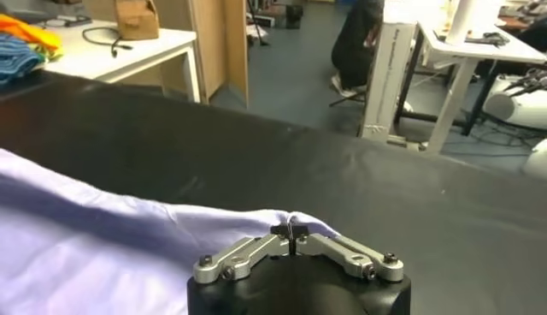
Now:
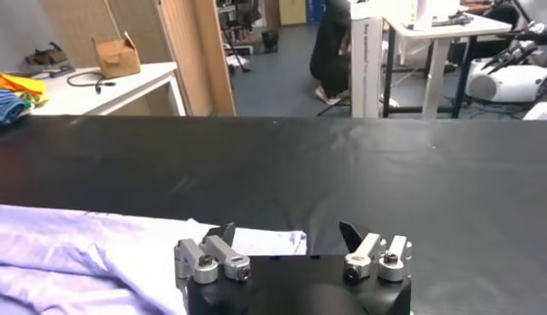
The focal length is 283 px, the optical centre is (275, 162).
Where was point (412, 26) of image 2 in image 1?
[444, 38]
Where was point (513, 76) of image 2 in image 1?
[535, 102]
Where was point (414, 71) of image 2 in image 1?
[434, 75]
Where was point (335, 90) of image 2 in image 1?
[352, 83]
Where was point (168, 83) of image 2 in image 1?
[185, 54]
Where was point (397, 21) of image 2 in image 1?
[429, 29]
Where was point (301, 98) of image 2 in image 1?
[315, 84]
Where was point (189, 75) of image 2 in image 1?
[206, 43]
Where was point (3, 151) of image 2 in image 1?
[15, 108]
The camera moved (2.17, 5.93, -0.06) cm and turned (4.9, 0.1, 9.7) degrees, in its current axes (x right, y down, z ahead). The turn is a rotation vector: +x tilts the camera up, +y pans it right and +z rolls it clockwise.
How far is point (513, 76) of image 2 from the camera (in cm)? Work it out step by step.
Match in image 1: (535, 102)
Lens distortion: small
Corrected for the turn = (535, 102) rotated by (-4.9, -0.1, -9.7) degrees = (517, 85)
Disparity in y = 85 - 76 = 9 px, too small to triangulate
Depth by eye ≈ 221.9 cm
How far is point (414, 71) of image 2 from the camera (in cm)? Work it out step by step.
Match in image 1: (434, 75)
Lens distortion: small
Corrected for the turn = (434, 75) rotated by (-4.9, -0.1, -9.7) degrees = (415, 76)
Disparity in y = 76 - 71 = 5 px, too small to triangulate
Depth by eye ≈ 302.2 cm
